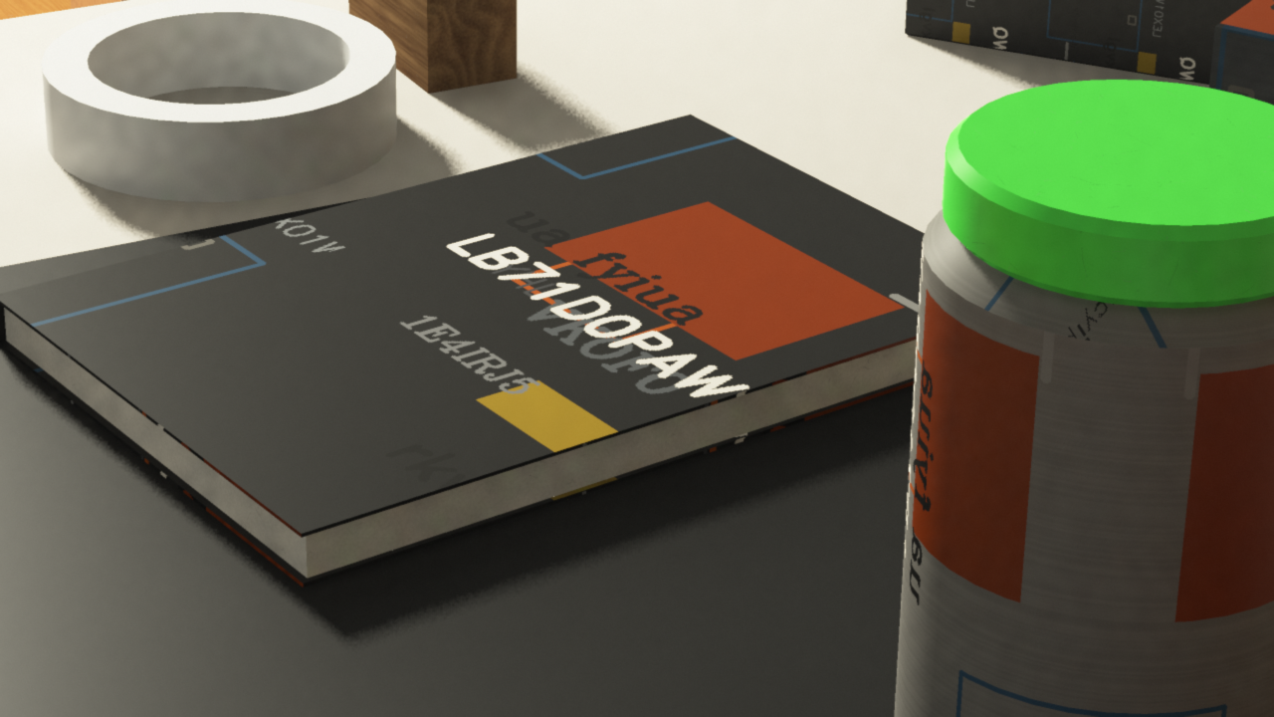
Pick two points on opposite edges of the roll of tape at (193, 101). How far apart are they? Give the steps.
True size ≈ 10.0 cm
Edges: (44, 101), (395, 101)
Apparent size = 395 - 44 = 351 px
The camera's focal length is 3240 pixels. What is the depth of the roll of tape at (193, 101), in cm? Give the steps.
Depth = focal length × true size / apparent size = 3240 × 10.0 / 351 = 92.3 cm
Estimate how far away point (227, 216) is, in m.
0.897
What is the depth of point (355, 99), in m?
0.915
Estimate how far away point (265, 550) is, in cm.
72.3
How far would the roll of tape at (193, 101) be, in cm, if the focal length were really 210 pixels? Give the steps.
Depth = focal length × true size / apparent size = 210 × 10.0 / 351 = 6.0 cm
